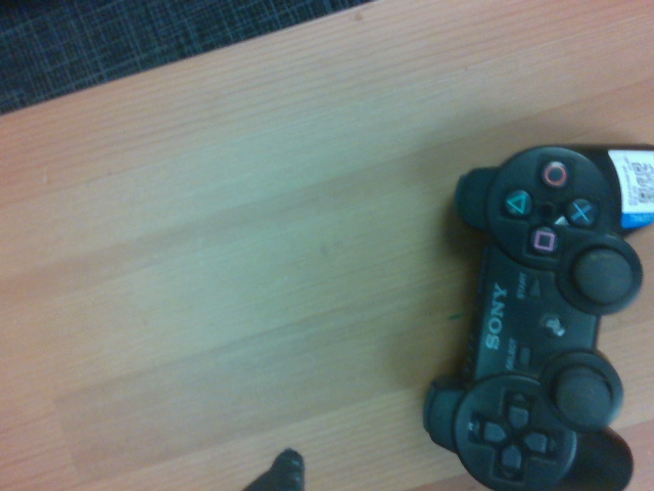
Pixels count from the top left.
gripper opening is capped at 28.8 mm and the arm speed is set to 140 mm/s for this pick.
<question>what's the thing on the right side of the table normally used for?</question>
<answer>playing video games</answer>
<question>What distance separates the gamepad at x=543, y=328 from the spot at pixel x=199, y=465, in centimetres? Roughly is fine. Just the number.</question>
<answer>16</answer>
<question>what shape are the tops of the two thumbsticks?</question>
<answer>the tops of the thumbsticks are round.</answer>
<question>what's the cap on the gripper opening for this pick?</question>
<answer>the gripper opening is capped at 28.8 mm.</answer>
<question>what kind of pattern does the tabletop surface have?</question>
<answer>light wood grain</answer>
